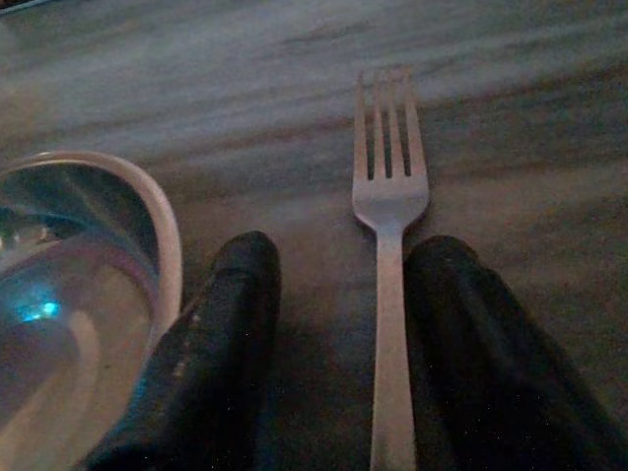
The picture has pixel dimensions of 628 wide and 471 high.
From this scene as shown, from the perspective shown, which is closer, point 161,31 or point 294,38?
point 294,38

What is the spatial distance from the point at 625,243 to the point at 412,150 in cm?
6.0

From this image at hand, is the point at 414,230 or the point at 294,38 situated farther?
the point at 294,38

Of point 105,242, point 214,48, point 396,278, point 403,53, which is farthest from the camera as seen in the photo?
point 214,48

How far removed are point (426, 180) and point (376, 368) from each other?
56mm

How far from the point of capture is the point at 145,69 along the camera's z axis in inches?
8.53

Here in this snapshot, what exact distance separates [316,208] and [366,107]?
0.048m

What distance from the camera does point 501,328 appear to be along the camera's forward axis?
2.52 inches

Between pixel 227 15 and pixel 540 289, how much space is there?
22.0cm

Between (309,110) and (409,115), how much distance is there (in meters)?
0.041

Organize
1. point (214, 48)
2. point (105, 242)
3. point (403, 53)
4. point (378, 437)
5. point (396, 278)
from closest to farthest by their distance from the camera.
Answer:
point (378, 437) → point (396, 278) → point (105, 242) → point (403, 53) → point (214, 48)

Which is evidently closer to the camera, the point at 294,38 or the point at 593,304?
the point at 593,304

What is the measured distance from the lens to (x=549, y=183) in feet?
0.364

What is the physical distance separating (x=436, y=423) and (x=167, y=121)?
6.43 inches

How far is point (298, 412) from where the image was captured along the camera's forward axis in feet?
0.288

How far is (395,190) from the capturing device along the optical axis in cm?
11.7

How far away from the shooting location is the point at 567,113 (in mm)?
124

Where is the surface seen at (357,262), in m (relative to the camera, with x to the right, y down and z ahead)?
(0.012, 0.007, 0.110)

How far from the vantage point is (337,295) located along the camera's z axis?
105 mm

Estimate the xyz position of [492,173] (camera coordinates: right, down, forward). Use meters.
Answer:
(0.053, -0.018, 0.118)

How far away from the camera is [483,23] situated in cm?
16.0

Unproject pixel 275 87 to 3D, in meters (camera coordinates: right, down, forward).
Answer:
(-0.017, -0.065, 0.174)

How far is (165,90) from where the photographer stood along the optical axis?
0.198 meters
